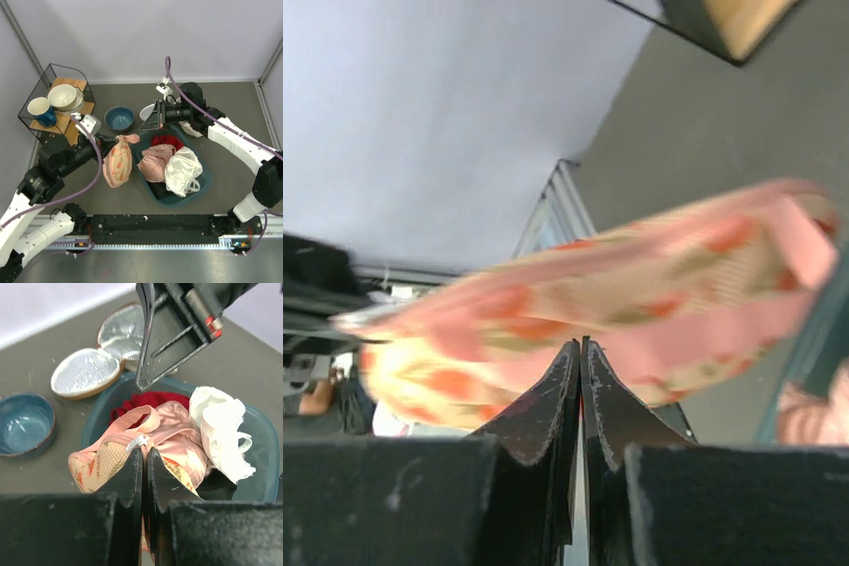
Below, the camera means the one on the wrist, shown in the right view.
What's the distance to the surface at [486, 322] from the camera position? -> Close to 0.197 metres.
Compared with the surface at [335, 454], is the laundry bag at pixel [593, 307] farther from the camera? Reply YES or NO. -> YES
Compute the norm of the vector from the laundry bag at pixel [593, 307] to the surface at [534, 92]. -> Just about 0.542 metres.
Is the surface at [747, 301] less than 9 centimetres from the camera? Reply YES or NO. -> NO
